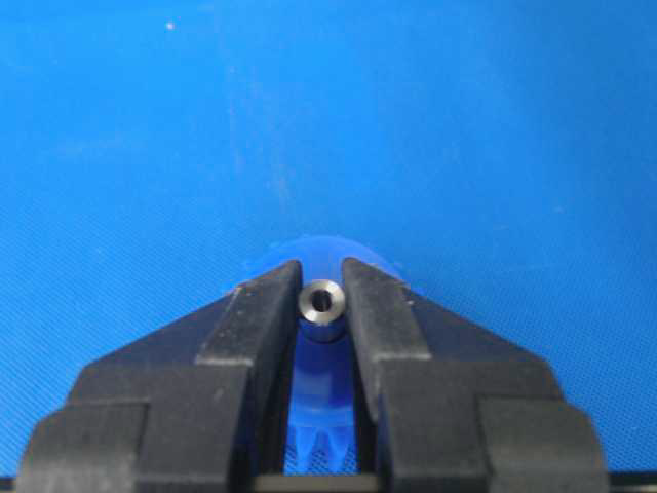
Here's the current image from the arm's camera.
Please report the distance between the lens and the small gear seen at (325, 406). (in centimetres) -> 15.9 centimetres
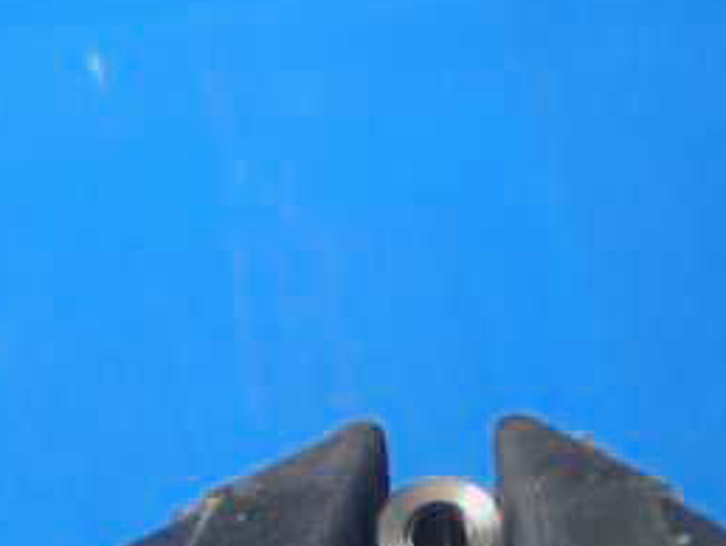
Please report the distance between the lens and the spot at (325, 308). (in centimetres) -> 29.7 centimetres
